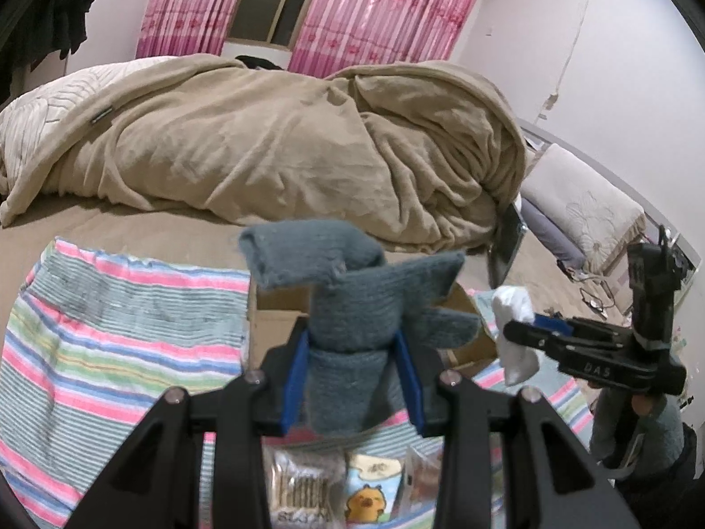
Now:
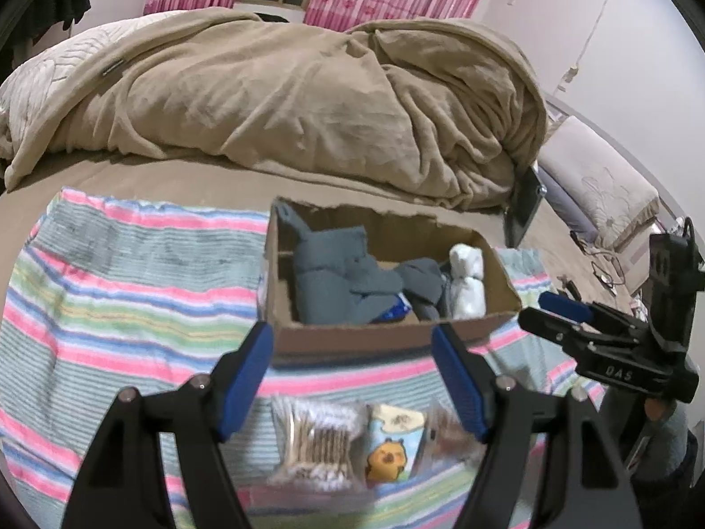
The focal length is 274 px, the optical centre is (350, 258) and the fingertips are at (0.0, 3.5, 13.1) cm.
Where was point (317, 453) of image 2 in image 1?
[297, 498]
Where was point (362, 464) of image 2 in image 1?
[341, 508]
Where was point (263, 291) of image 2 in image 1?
[245, 349]
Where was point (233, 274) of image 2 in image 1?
[217, 331]
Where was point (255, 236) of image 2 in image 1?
[237, 295]
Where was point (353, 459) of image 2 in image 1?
[333, 504]
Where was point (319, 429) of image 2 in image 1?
[299, 477]
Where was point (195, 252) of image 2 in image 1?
[182, 309]
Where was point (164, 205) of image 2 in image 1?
[151, 262]
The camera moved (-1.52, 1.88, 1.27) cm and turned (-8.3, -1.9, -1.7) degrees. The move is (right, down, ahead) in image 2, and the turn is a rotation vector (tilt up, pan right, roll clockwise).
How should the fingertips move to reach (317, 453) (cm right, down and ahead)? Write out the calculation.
Same point in image 1: (297, 498)
Lens distortion: too large to triangulate
Depth by eye ≈ 14.4 cm
Right of the camera ≈ -2.1 cm
Down from the camera ≈ 12.7 cm
Offset = (right, down, depth) − fingertips = (-2.1, 12.7, 14.4) − (0.0, 3.5, 13.1) = (-2.1, 9.2, 1.3) cm
Between the fingers? no
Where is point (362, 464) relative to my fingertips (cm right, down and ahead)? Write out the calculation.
Same point in image 1: (341, 508)
Lens distortion: too large to triangulate
Depth by eye ≈ 15.5 cm
Right of the camera ≈ 0.9 cm
Down from the camera ≈ 14.8 cm
Offset = (right, down, depth) − fingertips = (0.9, 14.8, 15.5) − (0.0, 3.5, 13.1) = (0.9, 11.3, 2.4) cm
Between the fingers? no
